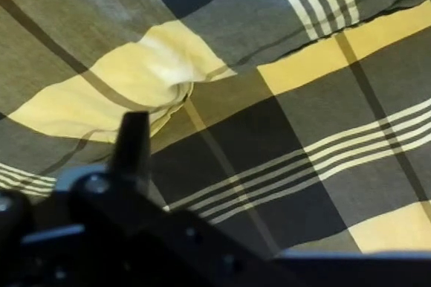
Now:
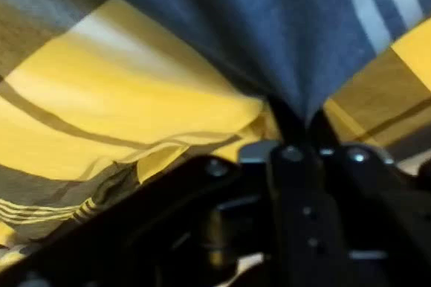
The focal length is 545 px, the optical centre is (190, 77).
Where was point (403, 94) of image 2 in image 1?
hidden
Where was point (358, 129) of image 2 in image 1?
out of view
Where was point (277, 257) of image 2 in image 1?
on the gripper
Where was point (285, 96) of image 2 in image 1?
moved
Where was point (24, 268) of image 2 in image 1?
on the gripper
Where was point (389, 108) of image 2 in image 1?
hidden
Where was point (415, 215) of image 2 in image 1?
on the gripper
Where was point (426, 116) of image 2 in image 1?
out of view
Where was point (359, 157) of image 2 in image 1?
on the gripper
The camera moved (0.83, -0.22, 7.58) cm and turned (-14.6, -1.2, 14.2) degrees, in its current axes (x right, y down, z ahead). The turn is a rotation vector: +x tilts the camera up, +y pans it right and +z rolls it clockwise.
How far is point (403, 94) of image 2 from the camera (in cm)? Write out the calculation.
In image 1: hidden, so can't triangulate
Depth by eye ≈ 51.8 cm
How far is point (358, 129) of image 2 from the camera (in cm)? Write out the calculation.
In image 1: out of view, so can't triangulate
Depth by eye ≈ 55.7 cm
